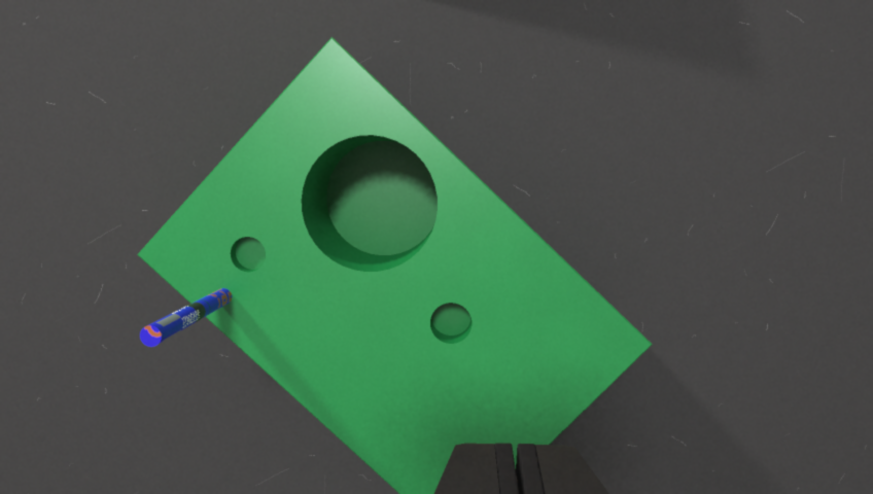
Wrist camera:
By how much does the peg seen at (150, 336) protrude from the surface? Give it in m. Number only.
0.064
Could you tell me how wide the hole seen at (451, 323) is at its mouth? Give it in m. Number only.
0.017
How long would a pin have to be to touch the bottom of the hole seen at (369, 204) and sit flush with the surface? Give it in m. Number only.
0.051
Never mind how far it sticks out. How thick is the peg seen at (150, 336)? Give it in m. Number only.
0.007
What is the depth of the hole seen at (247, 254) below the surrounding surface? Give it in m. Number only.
0.006
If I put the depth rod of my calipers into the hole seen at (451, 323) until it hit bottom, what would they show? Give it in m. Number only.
0.013
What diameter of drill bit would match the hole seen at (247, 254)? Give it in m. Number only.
0.014
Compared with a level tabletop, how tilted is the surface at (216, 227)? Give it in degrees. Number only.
0
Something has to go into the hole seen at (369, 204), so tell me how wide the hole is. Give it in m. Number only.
0.054
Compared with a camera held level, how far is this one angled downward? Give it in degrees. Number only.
83
